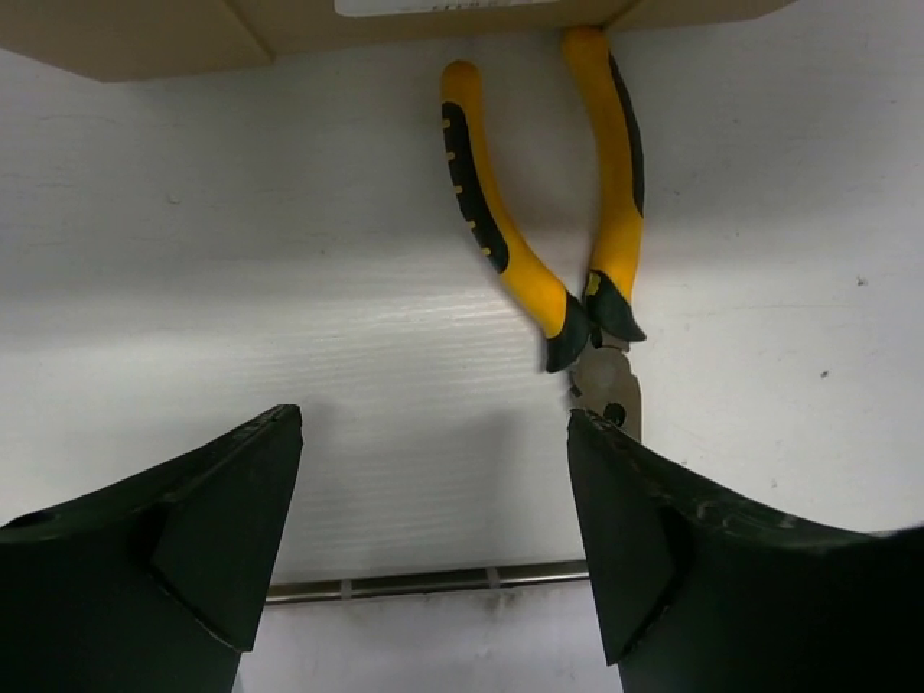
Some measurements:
- depth at the metal rail at (433, 581): 0.205 meters.
